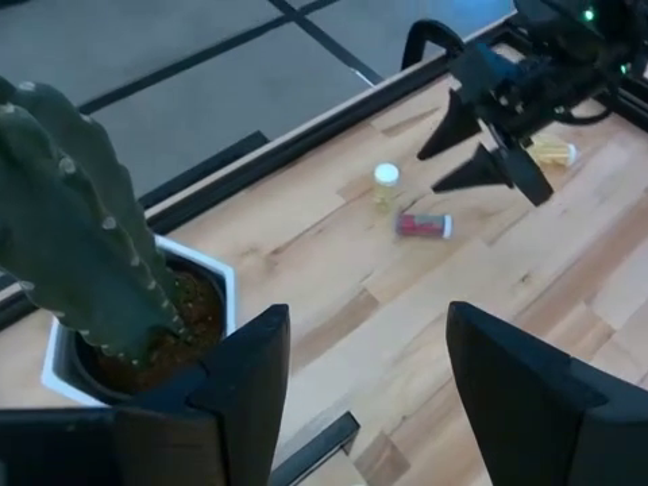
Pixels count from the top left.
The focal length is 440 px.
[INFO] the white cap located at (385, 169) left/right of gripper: right
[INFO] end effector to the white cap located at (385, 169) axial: 397 millimetres
